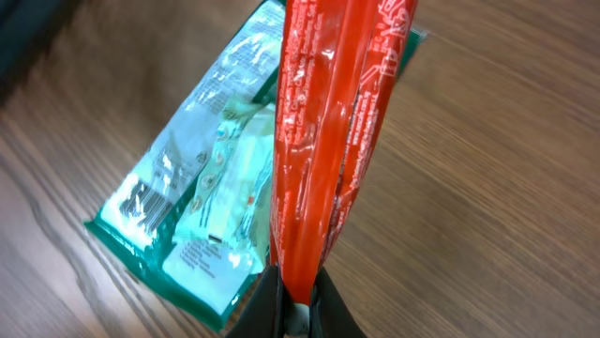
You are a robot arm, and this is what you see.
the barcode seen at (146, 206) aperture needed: 3.3cm.
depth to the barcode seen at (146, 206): 24.2cm.
